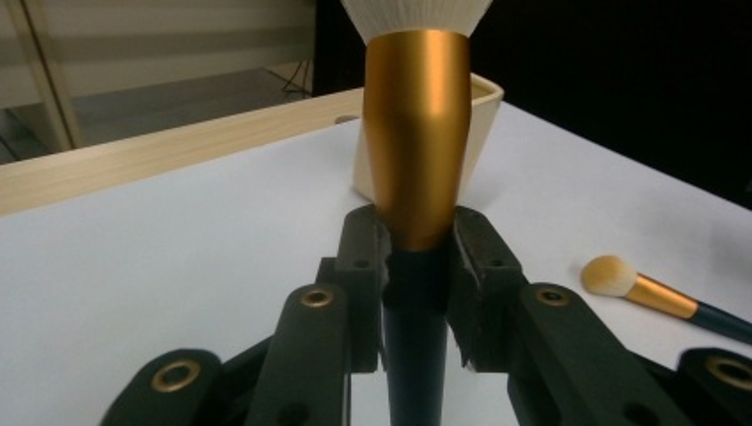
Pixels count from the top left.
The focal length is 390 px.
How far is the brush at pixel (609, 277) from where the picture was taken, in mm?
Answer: 286
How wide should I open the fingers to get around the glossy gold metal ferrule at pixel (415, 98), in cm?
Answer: 2.0
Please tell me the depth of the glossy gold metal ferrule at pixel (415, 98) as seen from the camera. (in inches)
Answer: 2.8
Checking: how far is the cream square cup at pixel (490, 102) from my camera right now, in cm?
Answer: 27.0
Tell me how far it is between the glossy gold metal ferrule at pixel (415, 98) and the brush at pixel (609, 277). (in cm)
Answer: 28.0
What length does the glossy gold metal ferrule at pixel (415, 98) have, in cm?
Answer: 4.2
